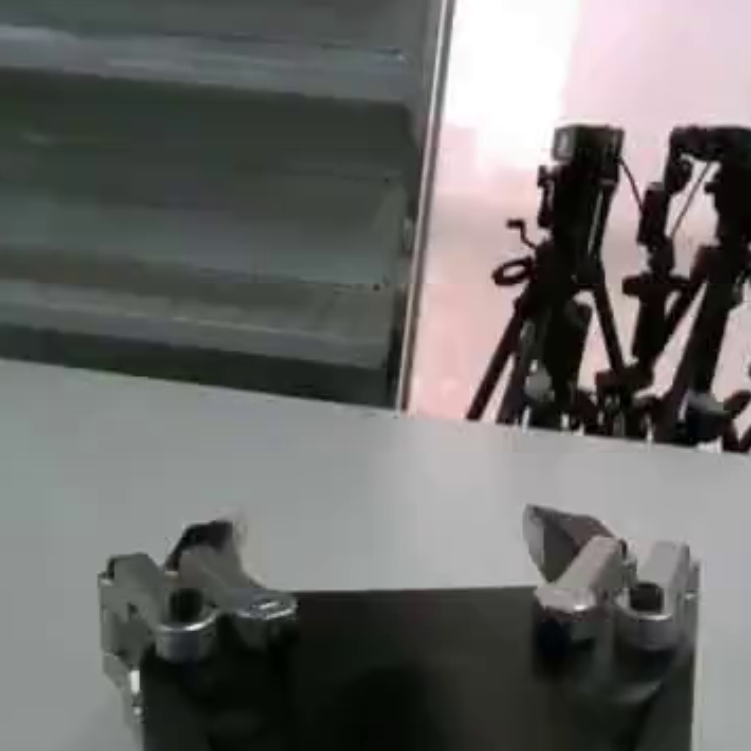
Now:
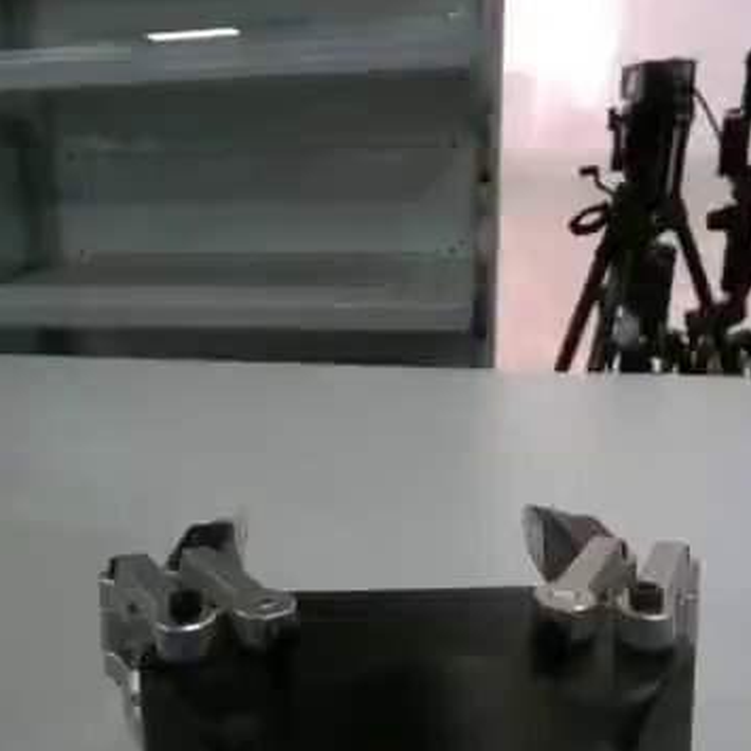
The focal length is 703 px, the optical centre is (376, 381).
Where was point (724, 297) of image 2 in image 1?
[633, 361]
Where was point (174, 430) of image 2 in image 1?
[39, 443]
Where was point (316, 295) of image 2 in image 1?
[229, 315]
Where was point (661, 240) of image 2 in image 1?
[577, 299]
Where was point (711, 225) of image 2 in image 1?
[627, 290]
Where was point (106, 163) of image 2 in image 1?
[24, 154]
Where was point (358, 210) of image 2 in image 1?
[284, 235]
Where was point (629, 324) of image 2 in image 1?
[541, 379]
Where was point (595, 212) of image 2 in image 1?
[518, 265]
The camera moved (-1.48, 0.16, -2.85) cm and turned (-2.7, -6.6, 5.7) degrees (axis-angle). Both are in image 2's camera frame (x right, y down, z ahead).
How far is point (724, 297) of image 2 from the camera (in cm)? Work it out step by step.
Same point in image 1: (633, 361)
Lens distortion: small
Without the rotation = (633, 361) rotated by (2.7, 6.6, -5.7) degrees = (725, 295)
Disparity in y = 295 − 297 = -2 px, too small to triangulate
Estimated depth ≈ 108.3 cm
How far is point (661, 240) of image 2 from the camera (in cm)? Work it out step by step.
Same point in image 1: (577, 299)
Lens distortion: small
Without the rotation = (577, 299) rotated by (2.7, 6.6, -5.7) degrees = (658, 236)
Disparity in y = 236 − 240 = -4 px, too small to triangulate
Estimated depth ≈ 97.5 cm
